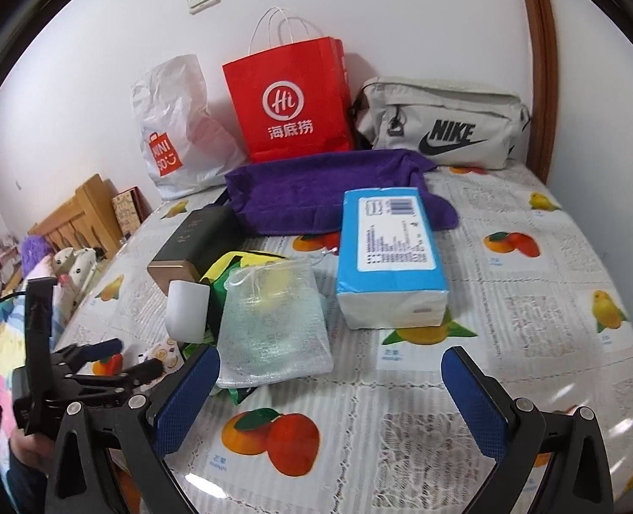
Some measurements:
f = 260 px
Estimate how far the spot at pixel (352, 438) lies from the spot at pixel (441, 353) in the physical scene. I need it in inches.
Answer:
4 inches
Estimate how far the spot at pixel (311, 112) lies from the spot at pixel (544, 223) in the physical scene. I need it in inches.
Answer:
18 inches
Estimate how far the spot at pixel (444, 171) lies from the spot at pixel (506, 188) in the physical scene. I need it in inches.
Answer:
5 inches
Which is nearer to the camera, would you say: the spot at pixel (544, 223) or the spot at pixel (441, 353)?
Answer:
The spot at pixel (441, 353)
Range to the spot at pixel (391, 85) in inches?
Answer:
16 inches
